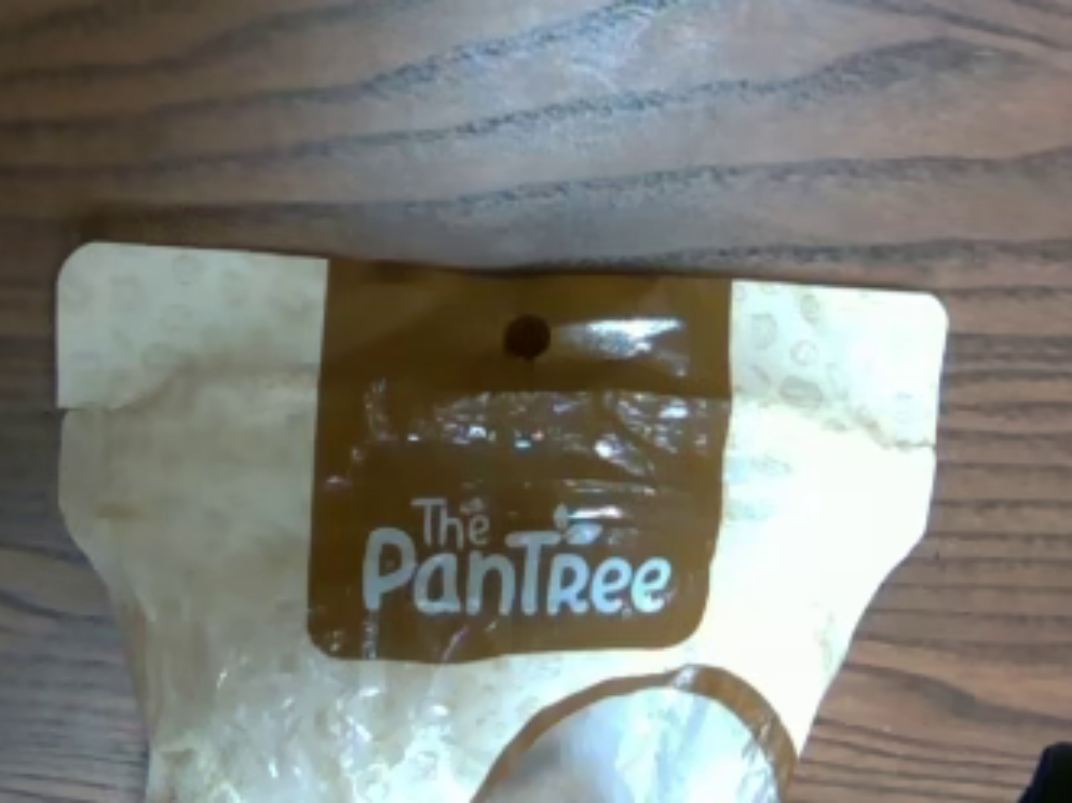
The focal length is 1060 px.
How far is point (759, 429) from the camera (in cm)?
18.1
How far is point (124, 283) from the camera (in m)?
0.173
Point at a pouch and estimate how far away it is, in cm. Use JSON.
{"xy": [506, 493], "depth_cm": 17.3}
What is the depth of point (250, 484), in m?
0.171
